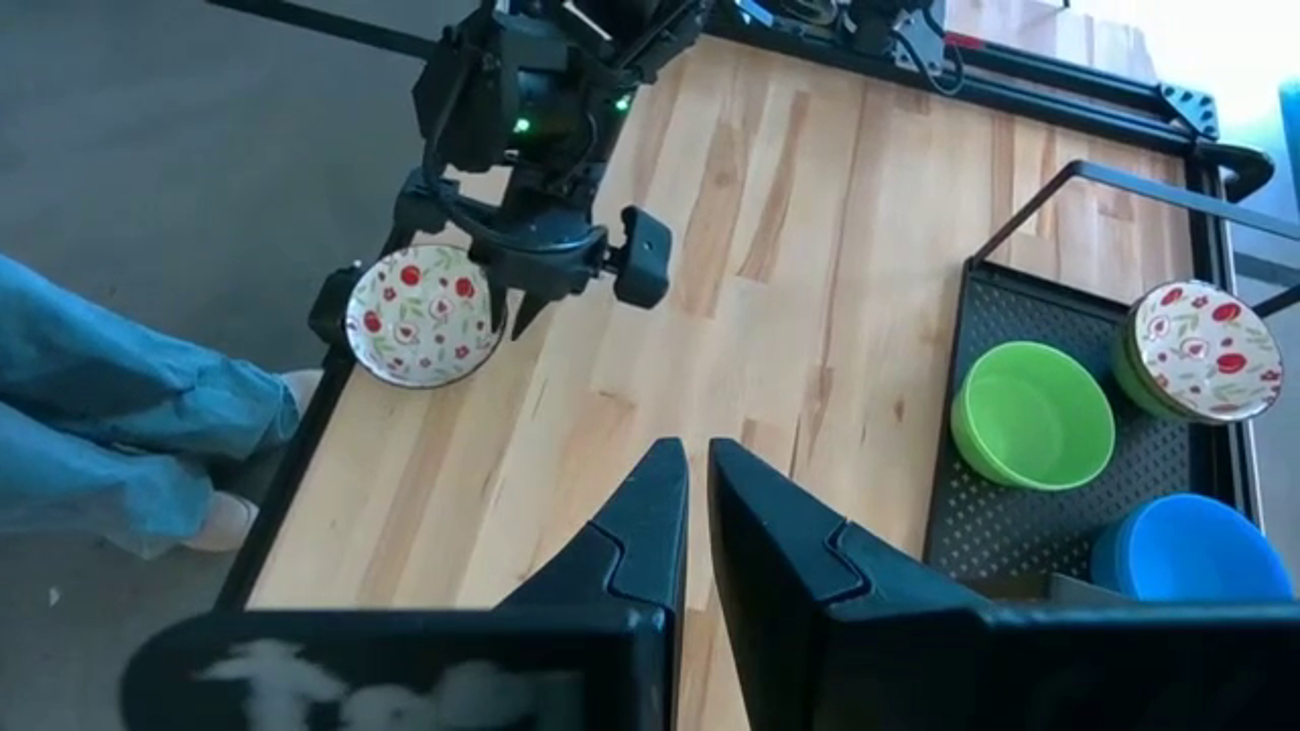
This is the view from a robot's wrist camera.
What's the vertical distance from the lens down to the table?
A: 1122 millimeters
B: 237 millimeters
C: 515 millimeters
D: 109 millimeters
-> C
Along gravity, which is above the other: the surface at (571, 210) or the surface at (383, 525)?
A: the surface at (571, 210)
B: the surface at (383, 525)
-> A
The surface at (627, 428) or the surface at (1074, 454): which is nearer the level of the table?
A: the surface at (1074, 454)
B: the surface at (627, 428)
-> B
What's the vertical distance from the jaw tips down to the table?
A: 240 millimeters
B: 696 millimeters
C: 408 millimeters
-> C
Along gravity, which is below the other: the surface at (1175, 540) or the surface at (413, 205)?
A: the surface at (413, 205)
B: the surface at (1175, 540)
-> B
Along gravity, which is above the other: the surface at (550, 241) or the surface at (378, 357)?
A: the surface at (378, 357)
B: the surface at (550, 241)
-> B
